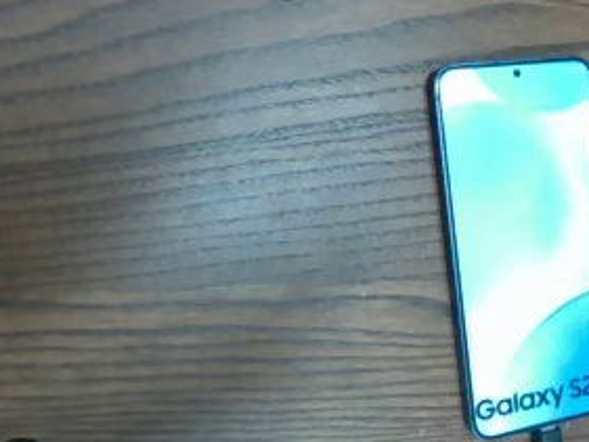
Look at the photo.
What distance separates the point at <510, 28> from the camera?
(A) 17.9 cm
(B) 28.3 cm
B
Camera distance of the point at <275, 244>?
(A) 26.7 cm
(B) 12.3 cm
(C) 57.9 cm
A
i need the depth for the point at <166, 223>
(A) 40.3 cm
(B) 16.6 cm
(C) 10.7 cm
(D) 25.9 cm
D
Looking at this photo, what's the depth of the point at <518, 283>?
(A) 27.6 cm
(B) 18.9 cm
A
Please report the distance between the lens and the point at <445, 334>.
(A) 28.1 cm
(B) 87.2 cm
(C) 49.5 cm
A
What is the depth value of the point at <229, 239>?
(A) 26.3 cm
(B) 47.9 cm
A
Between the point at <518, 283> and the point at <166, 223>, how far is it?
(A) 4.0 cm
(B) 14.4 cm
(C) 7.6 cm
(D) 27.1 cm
B
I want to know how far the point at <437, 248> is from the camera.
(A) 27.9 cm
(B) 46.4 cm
A
